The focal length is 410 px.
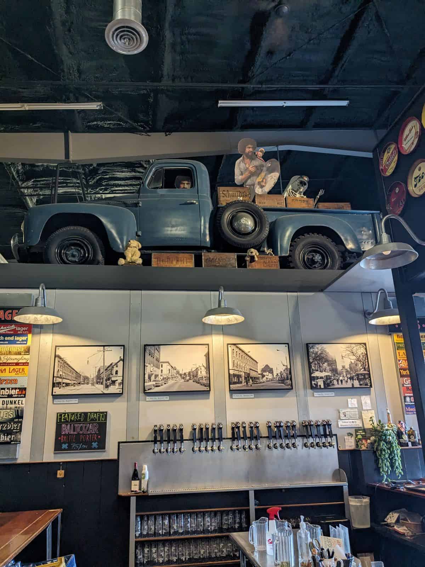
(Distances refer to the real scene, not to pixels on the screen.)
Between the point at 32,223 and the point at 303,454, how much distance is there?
437 cm

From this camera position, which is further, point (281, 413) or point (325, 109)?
point (325, 109)

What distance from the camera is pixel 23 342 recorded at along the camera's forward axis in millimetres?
5066

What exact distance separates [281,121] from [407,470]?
535cm

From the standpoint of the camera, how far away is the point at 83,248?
5164 millimetres

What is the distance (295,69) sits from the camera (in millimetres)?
5461

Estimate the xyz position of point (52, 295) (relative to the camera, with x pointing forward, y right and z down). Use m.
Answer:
(5.34, -2.09, 0.16)

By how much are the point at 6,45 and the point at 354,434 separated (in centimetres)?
649

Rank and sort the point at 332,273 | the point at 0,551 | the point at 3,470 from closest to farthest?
the point at 0,551 < the point at 3,470 < the point at 332,273

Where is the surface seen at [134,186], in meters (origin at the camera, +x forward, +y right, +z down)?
(8.25, -1.59, -1.97)

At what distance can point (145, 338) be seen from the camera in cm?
529

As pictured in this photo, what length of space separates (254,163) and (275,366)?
2840 millimetres

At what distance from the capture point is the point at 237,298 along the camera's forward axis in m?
5.66

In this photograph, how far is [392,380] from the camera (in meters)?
5.61

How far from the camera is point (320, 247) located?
18.9 ft

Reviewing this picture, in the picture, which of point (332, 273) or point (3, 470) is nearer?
point (3, 470)

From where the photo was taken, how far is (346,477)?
486 centimetres

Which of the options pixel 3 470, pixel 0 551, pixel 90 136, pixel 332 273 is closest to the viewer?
pixel 0 551

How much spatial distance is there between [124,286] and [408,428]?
13.7ft

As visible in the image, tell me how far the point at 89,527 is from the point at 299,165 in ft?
21.2

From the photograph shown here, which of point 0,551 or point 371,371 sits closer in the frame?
point 0,551

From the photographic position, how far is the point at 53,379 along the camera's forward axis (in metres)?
4.97

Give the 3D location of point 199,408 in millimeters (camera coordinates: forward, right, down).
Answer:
(5125, -158, 1568)
